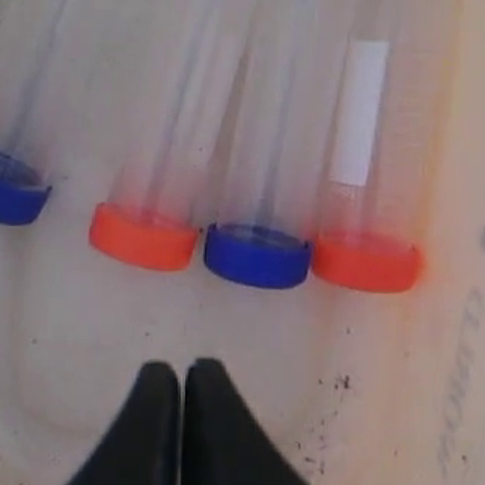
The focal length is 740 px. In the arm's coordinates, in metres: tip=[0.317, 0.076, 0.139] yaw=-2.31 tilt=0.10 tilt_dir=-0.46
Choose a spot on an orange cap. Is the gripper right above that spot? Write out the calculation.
Orange cap: at (154, 243)
Going straight down, the gripper lands at: (191, 219)
Gap right in the image ~ -0.011 m
Gap up in the image ~ -0.004 m
Image right, in the arm's axes = (cos(yaw), sin(yaw)) = (cos(-2.31), sin(-2.31)) = (-0.674, -0.739)
Image up, in the arm's axes = (-sin(yaw), cos(yaw)) = (0.739, -0.674)
Move = gap right * image right + gap up * image up = -0.011 * (-0.674, -0.739) + (-0.004) * (0.739, -0.674) = (0.004, 0.011) m
New position = tip + move = (0.317, 0.076) + (0.004, 0.011) = (0.321, 0.087) m
Distance to move = sqrt(0.004**2 + 0.011**2) = 0.012 m
Lined up (within 0.02 m)? 0.012 < 0.02, so yes
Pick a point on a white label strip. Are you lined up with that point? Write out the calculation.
White label strip: at (359, 113)
Going straight down, the gripper lands at: (191, 219)
Gap right in the image ~ 0.055 m
Gap up in the image ~ 0.034 m
Image right, in the arm's axes = (cos(yaw), sin(yaw)) = (cos(-2.31), sin(-2.31)) = (-0.674, -0.739)
Image up, in the arm's axes = (-sin(yaw), cos(yaw)) = (0.739, -0.674)
Move = gap right * image right + gap up * image up = 0.055 * (-0.674, -0.739) + 0.034 * (0.739, -0.674) = (-0.012, -0.064) m
New position = tip + move = (0.317, 0.076) + (-0.012, -0.064) = (0.305, 0.012) m
Distance to move = sqrt((-0.012)**2 + (-0.064)**2) = 0.065 m
Lined up (within 0.02 m)? 0.065 >= 0.02, so no
